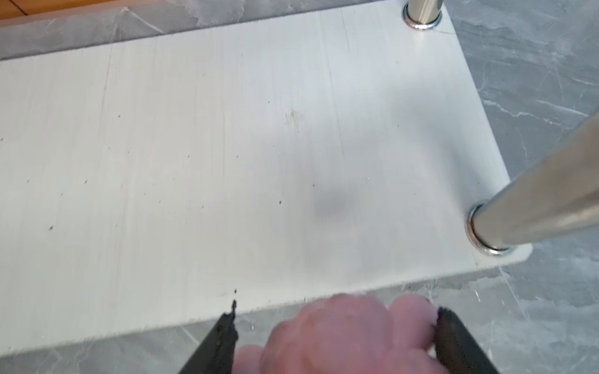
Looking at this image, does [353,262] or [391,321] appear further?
[353,262]

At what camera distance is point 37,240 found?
0.728 ft

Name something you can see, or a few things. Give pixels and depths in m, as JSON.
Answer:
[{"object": "pink figurine", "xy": [333, 360], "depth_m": 0.084}, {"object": "shelf", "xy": [185, 168], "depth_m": 0.222}]

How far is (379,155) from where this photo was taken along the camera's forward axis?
0.204 metres

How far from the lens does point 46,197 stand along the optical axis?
230 mm

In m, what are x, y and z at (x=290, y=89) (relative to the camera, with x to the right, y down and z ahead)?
(-0.006, -0.067, 0.228)

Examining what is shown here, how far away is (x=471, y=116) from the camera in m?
0.202

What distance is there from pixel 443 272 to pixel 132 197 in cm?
19.7

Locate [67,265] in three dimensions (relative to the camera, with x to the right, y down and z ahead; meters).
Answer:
(-0.137, 0.042, 0.214)

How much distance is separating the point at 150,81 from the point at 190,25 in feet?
0.435

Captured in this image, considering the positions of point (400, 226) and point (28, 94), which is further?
point (28, 94)

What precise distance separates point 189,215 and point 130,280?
0.046m

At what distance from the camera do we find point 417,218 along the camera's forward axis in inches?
7.47

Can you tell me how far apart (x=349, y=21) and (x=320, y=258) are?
0.556 ft

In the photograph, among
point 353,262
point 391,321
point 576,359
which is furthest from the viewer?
point 576,359

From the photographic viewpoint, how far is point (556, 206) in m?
0.111

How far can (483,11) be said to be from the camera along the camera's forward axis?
11.78 inches

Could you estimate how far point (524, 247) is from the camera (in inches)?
6.91
